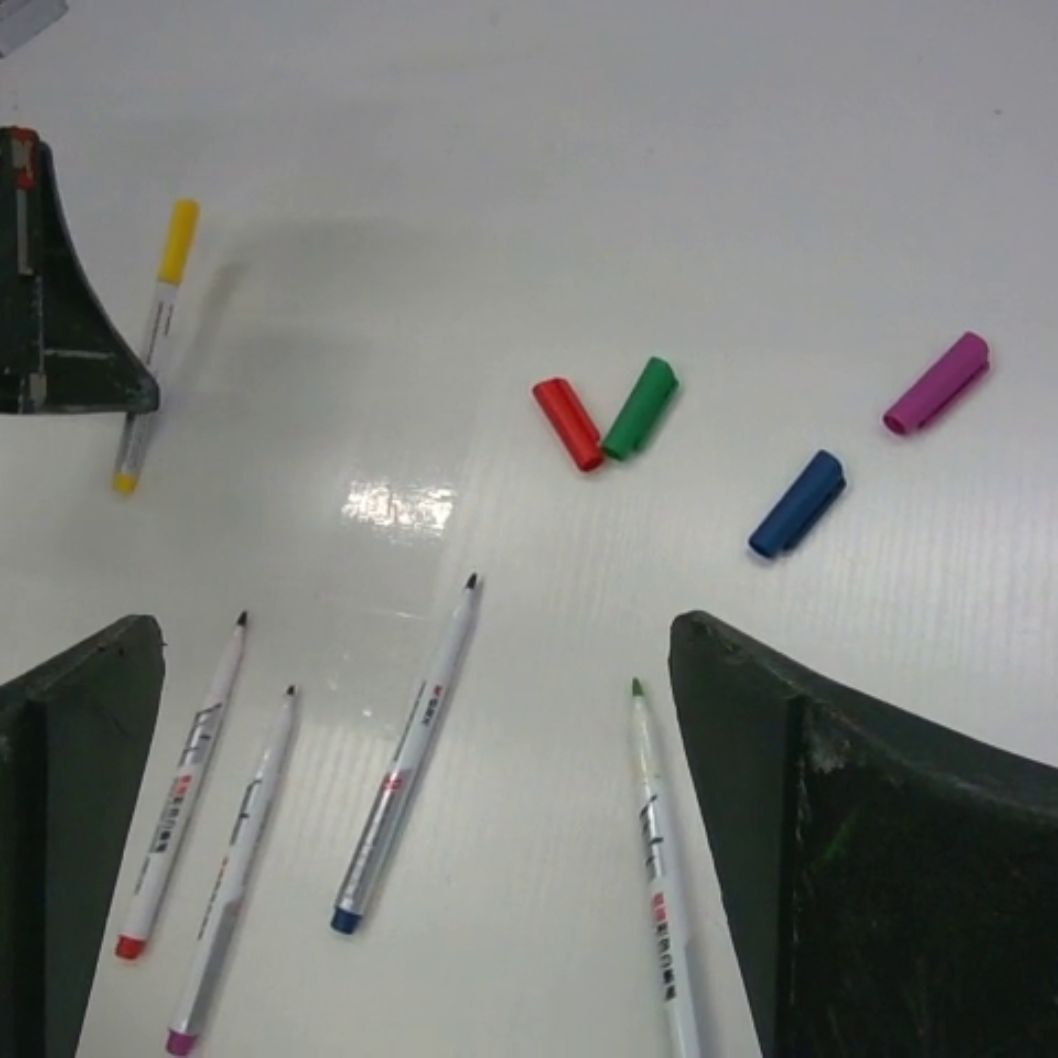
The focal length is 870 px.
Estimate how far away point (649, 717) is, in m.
0.29
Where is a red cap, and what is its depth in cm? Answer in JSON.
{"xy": [554, 395], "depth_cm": 34.1}
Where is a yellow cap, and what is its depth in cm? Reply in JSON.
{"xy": [188, 210], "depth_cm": 43.6}
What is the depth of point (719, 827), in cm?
12.6
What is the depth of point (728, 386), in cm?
33.0
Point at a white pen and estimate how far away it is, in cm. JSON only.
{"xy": [197, 750], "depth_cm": 33.4}
